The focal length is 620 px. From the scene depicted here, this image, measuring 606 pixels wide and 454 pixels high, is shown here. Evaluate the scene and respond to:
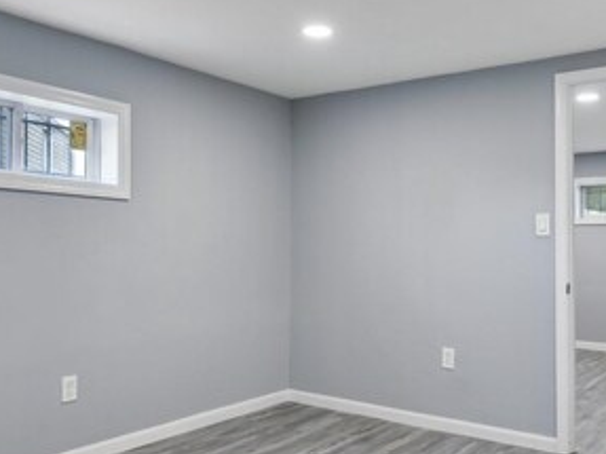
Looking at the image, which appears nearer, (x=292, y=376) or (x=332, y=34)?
(x=332, y=34)

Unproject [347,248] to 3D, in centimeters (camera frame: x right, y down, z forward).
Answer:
(33, 16, 456)

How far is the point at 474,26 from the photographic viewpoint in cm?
321

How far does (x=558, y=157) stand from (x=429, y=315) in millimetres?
1305

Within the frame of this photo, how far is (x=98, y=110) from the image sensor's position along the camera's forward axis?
3543 millimetres

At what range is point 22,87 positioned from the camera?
3188 mm

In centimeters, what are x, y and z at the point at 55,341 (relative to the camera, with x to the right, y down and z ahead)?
(-128, 60, 327)

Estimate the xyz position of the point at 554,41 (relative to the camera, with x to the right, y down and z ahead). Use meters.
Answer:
(1.38, -1.01, 3.39)

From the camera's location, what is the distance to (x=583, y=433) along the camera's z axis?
390cm

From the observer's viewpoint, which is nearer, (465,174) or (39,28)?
(39,28)

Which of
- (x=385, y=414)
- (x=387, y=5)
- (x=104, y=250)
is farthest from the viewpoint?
(x=385, y=414)

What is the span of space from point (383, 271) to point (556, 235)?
4.04 ft

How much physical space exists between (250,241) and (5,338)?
185cm

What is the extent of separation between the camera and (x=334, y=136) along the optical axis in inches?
183

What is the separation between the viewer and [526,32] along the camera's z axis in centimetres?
328

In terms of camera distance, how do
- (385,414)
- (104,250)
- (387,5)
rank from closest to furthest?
(387,5) → (104,250) → (385,414)

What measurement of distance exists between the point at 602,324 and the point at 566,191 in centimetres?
419

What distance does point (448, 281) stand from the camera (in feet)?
13.3

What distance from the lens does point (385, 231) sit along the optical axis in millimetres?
4380

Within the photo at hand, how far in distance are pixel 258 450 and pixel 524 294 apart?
1.84 metres

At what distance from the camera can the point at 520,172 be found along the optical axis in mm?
3771

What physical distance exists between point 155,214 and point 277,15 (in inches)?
56.4

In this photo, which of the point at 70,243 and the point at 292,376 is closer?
the point at 70,243
